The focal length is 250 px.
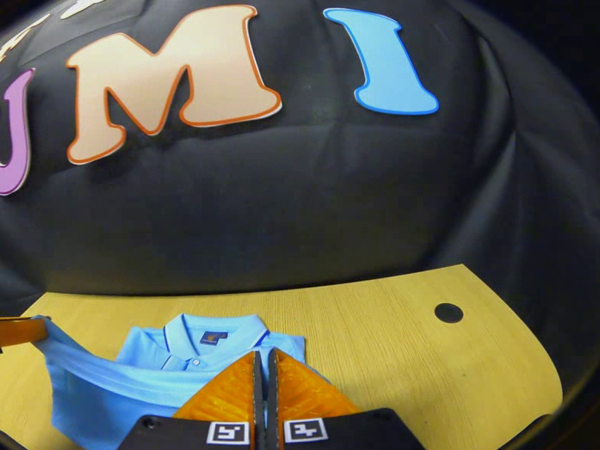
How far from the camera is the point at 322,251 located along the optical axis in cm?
43.2

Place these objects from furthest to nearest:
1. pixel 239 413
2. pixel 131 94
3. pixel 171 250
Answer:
pixel 171 250 > pixel 131 94 > pixel 239 413

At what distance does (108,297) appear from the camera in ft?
1.373

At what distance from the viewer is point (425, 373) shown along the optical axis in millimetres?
242

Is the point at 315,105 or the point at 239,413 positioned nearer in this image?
the point at 239,413

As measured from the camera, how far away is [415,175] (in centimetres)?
40.3

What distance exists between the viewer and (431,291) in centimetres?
41.5

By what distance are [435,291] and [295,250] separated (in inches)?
11.45

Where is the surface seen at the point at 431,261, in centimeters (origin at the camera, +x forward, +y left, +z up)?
(50.3, -30.5, -8.7)

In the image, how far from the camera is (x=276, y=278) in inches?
17.41

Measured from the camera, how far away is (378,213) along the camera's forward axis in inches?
16.50

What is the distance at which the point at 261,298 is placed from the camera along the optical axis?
43.1 centimetres

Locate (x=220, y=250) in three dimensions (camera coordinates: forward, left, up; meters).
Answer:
(0.399, 0.134, -0.048)

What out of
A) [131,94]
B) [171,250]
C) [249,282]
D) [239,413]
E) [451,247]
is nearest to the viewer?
[239,413]

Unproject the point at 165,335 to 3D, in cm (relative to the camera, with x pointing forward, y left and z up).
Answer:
(31.5, 21.2, -20.1)

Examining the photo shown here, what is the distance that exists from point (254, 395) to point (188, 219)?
1.125 ft

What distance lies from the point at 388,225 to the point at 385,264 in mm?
95

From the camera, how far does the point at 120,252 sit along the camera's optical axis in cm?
36.9

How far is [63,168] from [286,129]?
1.290 ft

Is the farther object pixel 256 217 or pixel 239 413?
pixel 256 217

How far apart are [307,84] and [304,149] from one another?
12.4 cm

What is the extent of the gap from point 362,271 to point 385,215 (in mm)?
131

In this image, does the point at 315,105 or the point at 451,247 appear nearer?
the point at 315,105
